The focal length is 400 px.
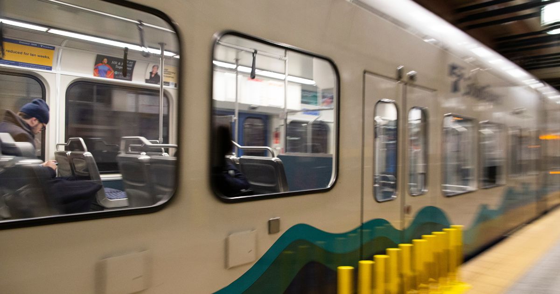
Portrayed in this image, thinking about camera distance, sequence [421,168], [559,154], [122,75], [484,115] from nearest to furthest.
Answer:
[122,75] → [421,168] → [484,115] → [559,154]

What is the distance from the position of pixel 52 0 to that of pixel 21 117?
641 mm

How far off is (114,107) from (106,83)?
1.39 ft

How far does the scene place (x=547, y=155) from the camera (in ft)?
29.1

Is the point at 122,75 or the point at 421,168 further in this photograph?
the point at 421,168

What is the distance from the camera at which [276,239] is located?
86.0 inches

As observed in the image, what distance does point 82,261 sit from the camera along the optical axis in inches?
56.4

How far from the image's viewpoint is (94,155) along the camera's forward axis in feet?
6.61

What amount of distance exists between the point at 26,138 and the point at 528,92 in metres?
7.67

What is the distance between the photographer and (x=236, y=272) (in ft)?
6.47

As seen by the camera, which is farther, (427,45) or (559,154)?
(559,154)

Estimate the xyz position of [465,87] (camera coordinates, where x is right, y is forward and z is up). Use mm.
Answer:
(2097, 4523, 680)

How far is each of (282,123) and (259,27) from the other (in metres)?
1.24

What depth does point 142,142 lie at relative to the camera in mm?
2049

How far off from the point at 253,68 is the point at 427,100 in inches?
80.6

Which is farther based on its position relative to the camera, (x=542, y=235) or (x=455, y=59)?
(x=542, y=235)

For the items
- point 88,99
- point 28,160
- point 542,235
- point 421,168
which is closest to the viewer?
point 28,160

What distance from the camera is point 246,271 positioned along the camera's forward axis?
6.63 ft

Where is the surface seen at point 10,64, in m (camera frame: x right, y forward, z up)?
(-1.75, 2.60, 0.54)

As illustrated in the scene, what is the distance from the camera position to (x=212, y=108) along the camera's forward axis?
185 cm

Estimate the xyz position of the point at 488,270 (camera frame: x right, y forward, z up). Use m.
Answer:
(2.33, 4.46, -1.38)

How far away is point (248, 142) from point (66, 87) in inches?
50.6

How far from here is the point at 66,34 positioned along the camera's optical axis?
2383 mm
